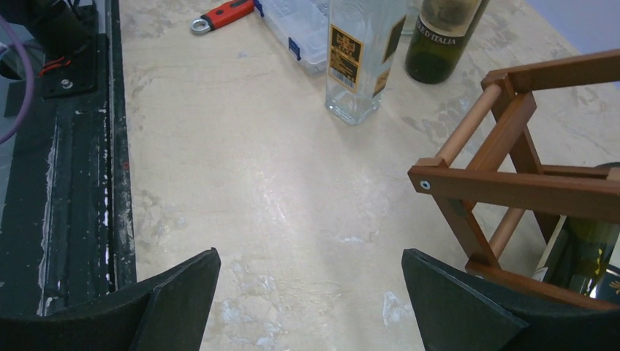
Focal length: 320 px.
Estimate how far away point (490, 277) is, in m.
0.25
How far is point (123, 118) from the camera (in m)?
0.43
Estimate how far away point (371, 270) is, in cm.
34.1
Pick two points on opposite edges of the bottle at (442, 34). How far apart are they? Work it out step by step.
Physical size ≈ 7.1 cm
Edge pixels: (417, 22), (465, 46)
Apparent size = √((465 - 417)² + (46 - 22)²) = 54 px
